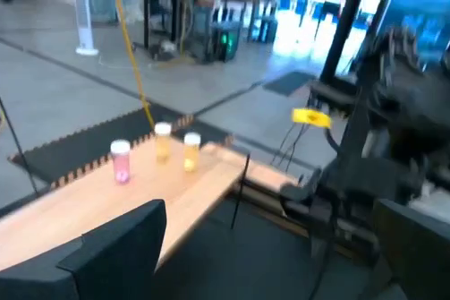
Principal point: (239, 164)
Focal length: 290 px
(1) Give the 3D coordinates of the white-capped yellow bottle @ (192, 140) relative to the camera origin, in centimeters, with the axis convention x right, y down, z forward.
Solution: (-7.7, -3.9, 48.2)
